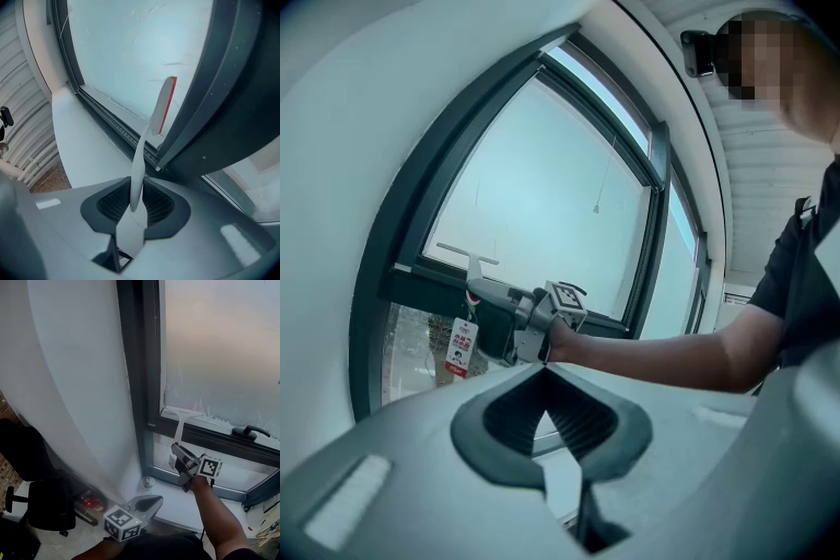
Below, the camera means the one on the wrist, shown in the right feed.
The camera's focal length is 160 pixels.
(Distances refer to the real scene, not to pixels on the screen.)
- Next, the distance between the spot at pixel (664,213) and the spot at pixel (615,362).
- ~87.8 cm
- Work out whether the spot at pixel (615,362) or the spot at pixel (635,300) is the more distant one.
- The spot at pixel (635,300)
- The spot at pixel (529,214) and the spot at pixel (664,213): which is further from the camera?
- The spot at pixel (664,213)
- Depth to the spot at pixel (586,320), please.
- ~55.0 cm
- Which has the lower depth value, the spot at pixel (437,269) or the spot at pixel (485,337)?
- The spot at pixel (485,337)
